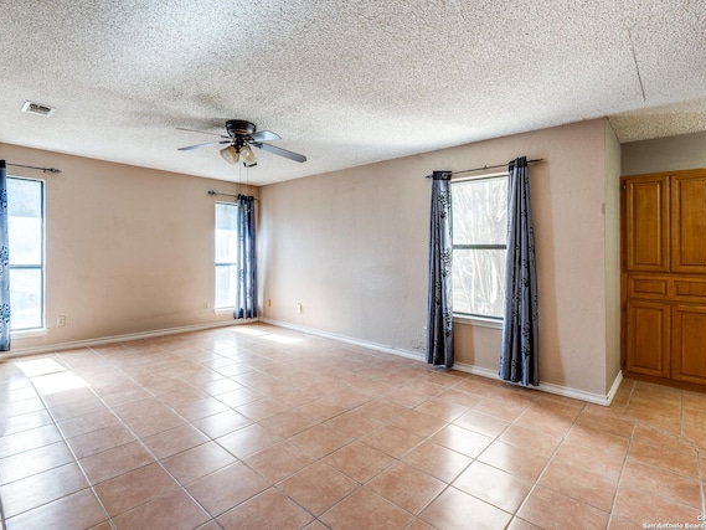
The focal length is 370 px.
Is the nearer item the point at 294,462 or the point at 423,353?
the point at 294,462

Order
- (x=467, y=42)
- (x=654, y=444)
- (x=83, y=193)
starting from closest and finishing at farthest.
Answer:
(x=467, y=42) → (x=654, y=444) → (x=83, y=193)

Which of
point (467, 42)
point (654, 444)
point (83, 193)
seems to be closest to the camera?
point (467, 42)

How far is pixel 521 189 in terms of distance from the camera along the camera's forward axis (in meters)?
3.55

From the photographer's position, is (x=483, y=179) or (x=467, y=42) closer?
(x=467, y=42)

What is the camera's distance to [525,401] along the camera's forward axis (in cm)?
330

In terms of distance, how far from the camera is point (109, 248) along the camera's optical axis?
17.0ft

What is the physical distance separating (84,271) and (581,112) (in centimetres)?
598

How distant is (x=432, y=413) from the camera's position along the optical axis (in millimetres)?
3040

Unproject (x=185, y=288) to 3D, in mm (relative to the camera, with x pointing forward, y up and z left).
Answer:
(6011, -381, 2716)

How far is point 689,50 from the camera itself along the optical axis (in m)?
2.19

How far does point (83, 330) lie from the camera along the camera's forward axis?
4990 millimetres

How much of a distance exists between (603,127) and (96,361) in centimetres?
577

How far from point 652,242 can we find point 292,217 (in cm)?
480

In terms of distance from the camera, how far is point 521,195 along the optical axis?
3554 millimetres

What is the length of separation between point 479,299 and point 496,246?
2.07 feet

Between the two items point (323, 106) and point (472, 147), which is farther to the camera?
point (472, 147)

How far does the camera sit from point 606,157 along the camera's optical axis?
10.7ft

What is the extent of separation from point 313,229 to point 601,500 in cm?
476

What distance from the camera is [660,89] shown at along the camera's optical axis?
2713mm

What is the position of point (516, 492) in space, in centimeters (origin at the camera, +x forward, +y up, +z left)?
(205, -125, -90)

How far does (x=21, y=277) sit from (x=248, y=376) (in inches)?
128

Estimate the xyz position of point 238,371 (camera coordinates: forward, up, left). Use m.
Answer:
(4.04, -1.16, 1.25)
